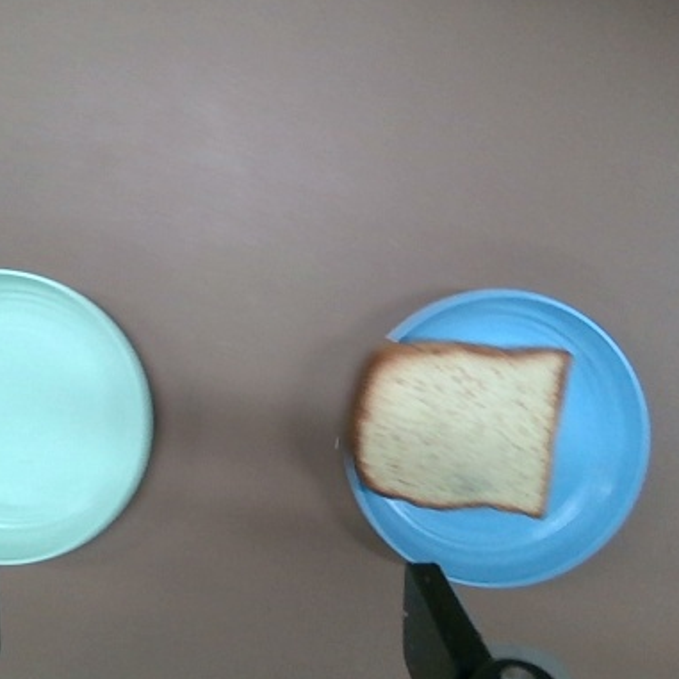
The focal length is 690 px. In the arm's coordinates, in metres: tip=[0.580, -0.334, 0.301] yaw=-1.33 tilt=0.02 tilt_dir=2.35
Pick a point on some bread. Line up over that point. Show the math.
Bread: pixel (464, 425)
Where the gripper would land: (240, 360)
Gap right in the image ≈ 0.145 m
Gap up in the image ≈ -0.040 m
Image right, in the arm's axes = (cos(yaw), sin(yaw)) = (cos(-1.33), sin(-1.33)) = (0.238, -0.971)
Image up, in the arm's axes = (-sin(yaw), cos(yaw)) = (0.971, 0.238)
Move = gap right · image right + gap up · image up = 0.145 · (0.238, -0.971) + (-0.040) · (0.971, 0.238) = (-0.004, -0.150) m
Target = tip + move = (0.580, -0.334) + (-0.004, -0.150) = (0.576, -0.484) m
Length of the move = √((-0.004)² + (-0.150)²) = 0.150 m
Lined up before moving (within 0.02 m)? 0.150 ≥ 0.02, so no
